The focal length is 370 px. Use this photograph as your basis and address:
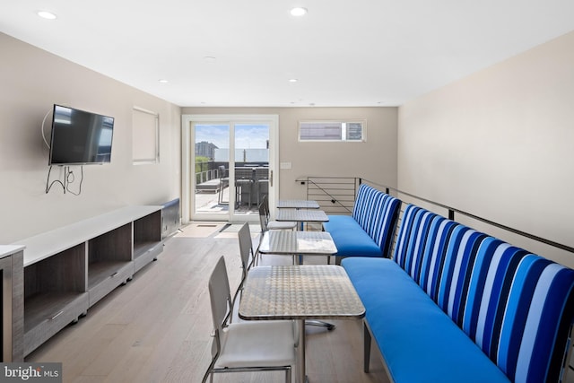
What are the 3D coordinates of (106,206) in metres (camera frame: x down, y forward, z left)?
(0.17, 4.09, 2.02)

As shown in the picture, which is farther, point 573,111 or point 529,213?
point 529,213

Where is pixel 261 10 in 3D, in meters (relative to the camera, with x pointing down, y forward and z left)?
(-1.17, 2.36, 0.16)

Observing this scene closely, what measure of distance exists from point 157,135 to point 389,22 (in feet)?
13.7

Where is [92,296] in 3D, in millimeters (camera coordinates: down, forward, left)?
(852, 2967, 1577)

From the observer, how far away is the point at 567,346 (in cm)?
130

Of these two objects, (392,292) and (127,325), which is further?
(127,325)

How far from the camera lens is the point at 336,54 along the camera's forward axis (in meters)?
3.30

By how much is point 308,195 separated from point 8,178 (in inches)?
184

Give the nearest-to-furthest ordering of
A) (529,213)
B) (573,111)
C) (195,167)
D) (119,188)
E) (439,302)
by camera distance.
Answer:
1. (439,302)
2. (573,111)
3. (529,213)
4. (119,188)
5. (195,167)

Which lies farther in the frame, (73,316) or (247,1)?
(73,316)

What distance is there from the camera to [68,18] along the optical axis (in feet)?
8.13

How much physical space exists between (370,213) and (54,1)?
10.6 ft

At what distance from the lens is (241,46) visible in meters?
3.09

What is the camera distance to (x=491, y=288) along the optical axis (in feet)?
5.34

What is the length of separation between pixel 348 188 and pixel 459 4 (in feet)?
15.1

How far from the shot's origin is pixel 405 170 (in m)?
6.21

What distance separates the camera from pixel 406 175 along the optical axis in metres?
6.18

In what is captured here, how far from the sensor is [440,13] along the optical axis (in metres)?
2.38

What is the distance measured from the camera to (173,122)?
636 centimetres

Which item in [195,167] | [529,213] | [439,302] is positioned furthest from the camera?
[195,167]

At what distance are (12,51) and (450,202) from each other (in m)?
4.65

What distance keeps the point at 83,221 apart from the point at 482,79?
4306 millimetres
